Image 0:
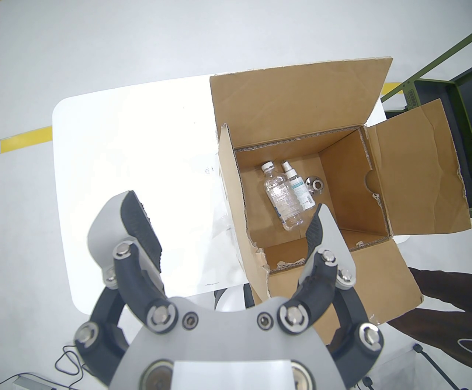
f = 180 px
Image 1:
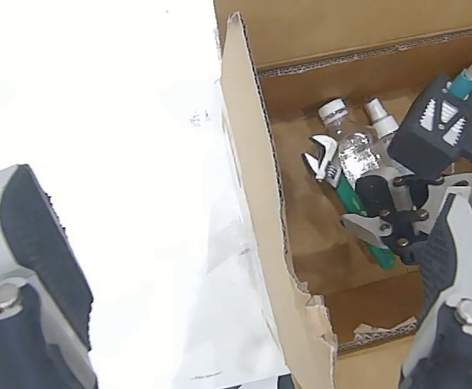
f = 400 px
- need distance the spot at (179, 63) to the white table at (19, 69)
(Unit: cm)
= 19.1
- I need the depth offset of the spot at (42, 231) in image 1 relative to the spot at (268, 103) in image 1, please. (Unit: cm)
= -30.6
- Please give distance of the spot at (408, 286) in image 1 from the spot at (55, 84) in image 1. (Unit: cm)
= 46.6
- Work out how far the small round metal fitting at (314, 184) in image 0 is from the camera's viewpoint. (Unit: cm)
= 48.6
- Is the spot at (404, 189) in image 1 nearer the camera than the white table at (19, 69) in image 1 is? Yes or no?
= Yes.
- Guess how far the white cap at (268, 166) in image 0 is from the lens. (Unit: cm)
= 44.8
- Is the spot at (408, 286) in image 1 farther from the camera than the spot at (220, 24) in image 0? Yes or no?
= No.
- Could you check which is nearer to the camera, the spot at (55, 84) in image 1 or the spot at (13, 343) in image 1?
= spot at (13, 343) in image 1
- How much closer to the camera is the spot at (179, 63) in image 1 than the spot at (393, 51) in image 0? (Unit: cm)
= 80.2
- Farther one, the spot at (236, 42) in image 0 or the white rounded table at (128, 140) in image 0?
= spot at (236, 42) in image 0
